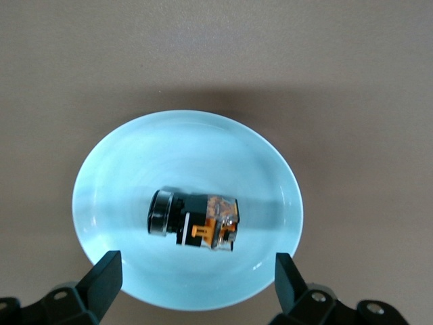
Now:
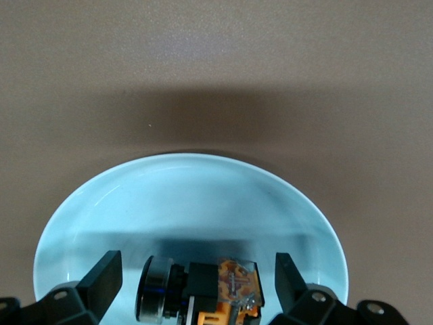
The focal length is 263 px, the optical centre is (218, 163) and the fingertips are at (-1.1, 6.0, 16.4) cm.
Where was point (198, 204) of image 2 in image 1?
[195, 153]
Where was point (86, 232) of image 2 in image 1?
[109, 174]
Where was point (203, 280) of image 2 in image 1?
[196, 204]
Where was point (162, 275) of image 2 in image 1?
[166, 202]
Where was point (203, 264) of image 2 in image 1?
[196, 195]
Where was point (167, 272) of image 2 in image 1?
[170, 200]
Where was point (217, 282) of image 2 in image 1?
[206, 207]
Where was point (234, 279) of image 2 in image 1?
[219, 208]
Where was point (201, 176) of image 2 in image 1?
[198, 130]
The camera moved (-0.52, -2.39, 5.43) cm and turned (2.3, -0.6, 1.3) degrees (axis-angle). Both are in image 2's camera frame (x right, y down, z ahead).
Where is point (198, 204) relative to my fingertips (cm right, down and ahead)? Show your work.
In image 1: (195, 153)
Lens distortion: small
With the camera's turn undone = (195, 153) rotated by (-2.3, 0.6, -1.3) degrees = (198, 164)
Shift in y = 164 - 204 = -40 px
Pixels from centre = 164 - 163 = 1 px
Depth = (focal length * move down - pixels from centre * move ahead) / shift = (263 * (-2.39) - 1 * 5.43) / (-40) = (-628.57 - 5.43) / (-40) = -634 / (-40) = 15.8 cm
Right of the camera = (x - centre x) * depth / focal length = (198 - 218) * 15.8 / 263 = -1.2 cm
Down from the camera = (y - centre y) * depth / focal length = (204 - 163) * 15.8 / 263 = 2.5 cm
From the fingertips = (right, down, depth) - fingertips = (-1.2, 2.5, 15.8) - (-1.1, 6.0, 16.4) = (-0.1, -3.5, -0.6) cm
Would the fingertips close on that exact spot? no
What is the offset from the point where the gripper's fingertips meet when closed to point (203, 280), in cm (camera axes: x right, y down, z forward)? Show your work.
In image 1: (196, 204)
Lens distortion: small
With the camera's turn undone = (196, 204) rotated by (-2.3, 0.6, -1.3) degrees = (200, 215)
Shift in y = 215 - 280 = -65 px
Pixels from centre = 215 - 163 = 52 px
Depth = (focal length * move down - pixels from centre * move ahead) / shift = (263 * (-2.39) - 52 * 5.43) / (-65) = (-628.57 - 282.36) / (-65) = -910.93 / (-65) = 14.0 cm
Right of the camera = (x - centre x) * depth / focal length = (203 - 218) * 14.0 / 263 = -0.8 cm
Down from the camera = (y - centre y) * depth / focal length = (280 - 163) * 14.0 / 263 = 6.2 cm
From the fingertips = (right, down, depth) - fingertips = (-0.8, 6.2, 14.0) - (-1.1, 6.0, 16.4) = (0.3, 0.2, -2.4) cm
Would the fingertips close on that exact spot? yes
